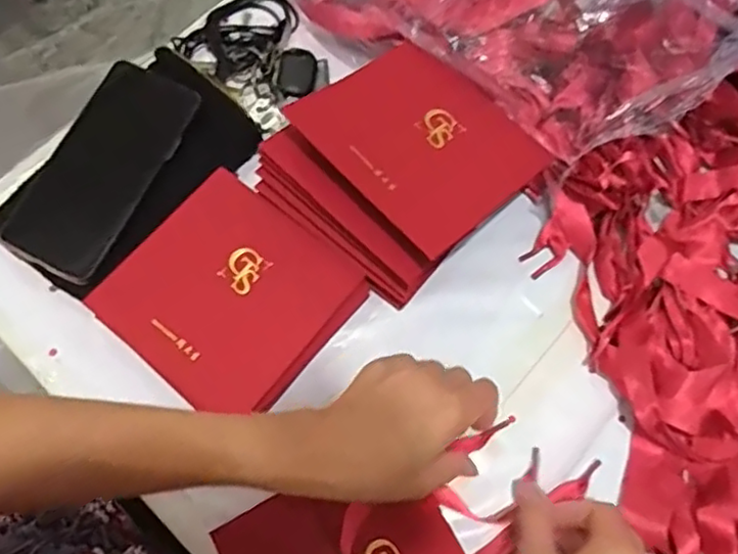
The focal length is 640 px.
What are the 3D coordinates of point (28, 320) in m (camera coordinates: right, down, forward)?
(-0.249, 0.032, 0.471)

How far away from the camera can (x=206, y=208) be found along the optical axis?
46.4 centimetres

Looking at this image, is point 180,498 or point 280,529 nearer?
point 280,529

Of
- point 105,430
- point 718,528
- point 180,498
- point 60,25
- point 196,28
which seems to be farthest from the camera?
point 60,25

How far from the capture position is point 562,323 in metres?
0.466

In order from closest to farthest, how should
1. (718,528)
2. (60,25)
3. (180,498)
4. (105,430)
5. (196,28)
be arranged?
1. (105,430)
2. (718,528)
3. (180,498)
4. (196,28)
5. (60,25)

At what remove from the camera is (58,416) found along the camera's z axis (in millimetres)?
334

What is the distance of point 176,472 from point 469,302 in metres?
0.237

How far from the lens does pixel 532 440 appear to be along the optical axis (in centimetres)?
44.0

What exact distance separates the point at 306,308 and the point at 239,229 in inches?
2.95

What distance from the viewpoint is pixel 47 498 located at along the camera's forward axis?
333 millimetres

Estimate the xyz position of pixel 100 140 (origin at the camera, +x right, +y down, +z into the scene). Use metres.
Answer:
(-0.202, -0.103, 0.486)

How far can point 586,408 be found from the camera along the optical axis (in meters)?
0.448

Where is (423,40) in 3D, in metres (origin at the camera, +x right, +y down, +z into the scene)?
(0.040, -0.172, 0.468)

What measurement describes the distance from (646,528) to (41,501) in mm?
356

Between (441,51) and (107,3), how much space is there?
1.344m

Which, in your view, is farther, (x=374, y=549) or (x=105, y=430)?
(x=374, y=549)

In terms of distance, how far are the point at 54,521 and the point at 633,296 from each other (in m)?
0.459

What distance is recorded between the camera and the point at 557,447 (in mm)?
439

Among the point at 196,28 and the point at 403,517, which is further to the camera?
the point at 196,28

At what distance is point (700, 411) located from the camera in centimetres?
40.9

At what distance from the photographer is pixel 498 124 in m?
0.455

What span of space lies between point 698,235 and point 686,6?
0.558ft
